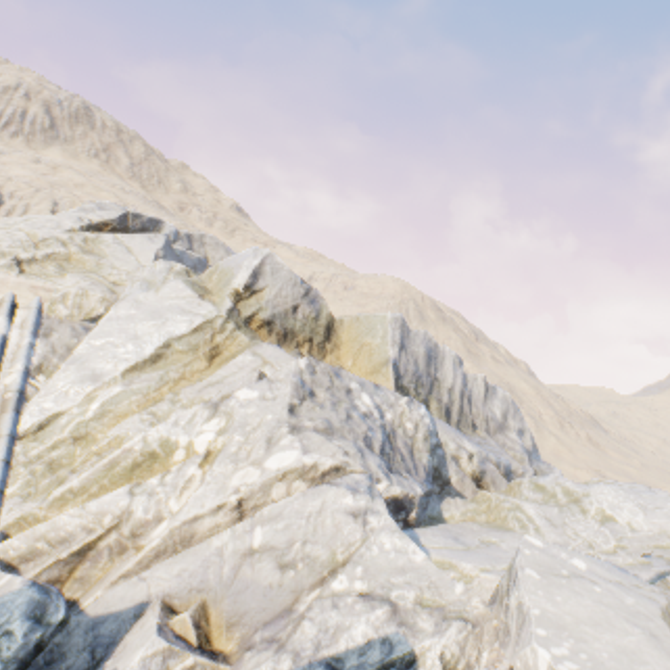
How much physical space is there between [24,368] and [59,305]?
1104 inches

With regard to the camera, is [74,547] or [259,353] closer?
[74,547]

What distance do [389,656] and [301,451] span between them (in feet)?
19.7

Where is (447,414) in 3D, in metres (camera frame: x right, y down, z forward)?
(5.28, 3.42, 30.99)

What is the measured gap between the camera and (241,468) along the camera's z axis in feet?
55.9

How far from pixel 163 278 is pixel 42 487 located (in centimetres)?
991

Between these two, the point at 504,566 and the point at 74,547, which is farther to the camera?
the point at 74,547

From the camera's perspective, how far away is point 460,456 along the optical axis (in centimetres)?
2526

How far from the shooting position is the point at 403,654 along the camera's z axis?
11.4 m

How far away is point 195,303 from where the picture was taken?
2788 cm

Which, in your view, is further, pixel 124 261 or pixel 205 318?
pixel 124 261

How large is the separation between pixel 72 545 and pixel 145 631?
4585mm

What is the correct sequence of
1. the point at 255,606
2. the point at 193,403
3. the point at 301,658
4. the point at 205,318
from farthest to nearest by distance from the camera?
1. the point at 205,318
2. the point at 193,403
3. the point at 255,606
4. the point at 301,658

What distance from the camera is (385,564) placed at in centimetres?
1316

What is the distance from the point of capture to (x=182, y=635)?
44.4 ft

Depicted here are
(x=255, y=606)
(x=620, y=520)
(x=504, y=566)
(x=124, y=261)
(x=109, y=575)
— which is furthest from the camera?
(x=124, y=261)

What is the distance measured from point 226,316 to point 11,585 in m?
13.4

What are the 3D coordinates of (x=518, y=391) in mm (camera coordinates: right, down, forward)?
(20892, 6123, 75069)

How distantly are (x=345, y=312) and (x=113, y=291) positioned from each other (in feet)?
166

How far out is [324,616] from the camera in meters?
12.3

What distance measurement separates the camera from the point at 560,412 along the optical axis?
250ft

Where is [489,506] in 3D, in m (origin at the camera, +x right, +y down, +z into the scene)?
(5.33, 5.56, 23.26)

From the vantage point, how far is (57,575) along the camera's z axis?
17.4 m
